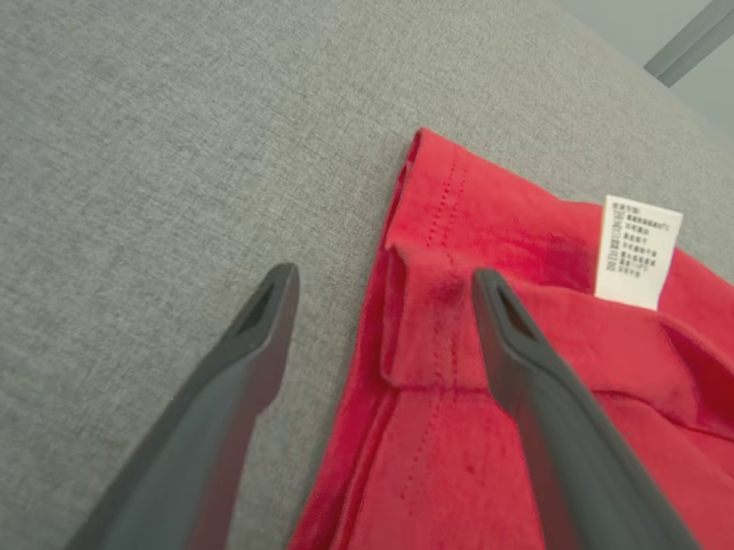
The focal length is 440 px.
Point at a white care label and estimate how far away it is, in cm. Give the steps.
Location: (637, 252)
Opposite edges: (620, 302), (645, 203)
Span in pixels = sqrt((645 - 620)^2 + (302 - 203)^2) = 102 px
Real span: about 3.0 cm
Distance = focal length * real span / span in pixels = 440 * 3.0 / 102 = 12.9 cm
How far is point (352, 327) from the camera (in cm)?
12.0
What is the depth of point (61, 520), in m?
0.084
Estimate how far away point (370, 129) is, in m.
0.155
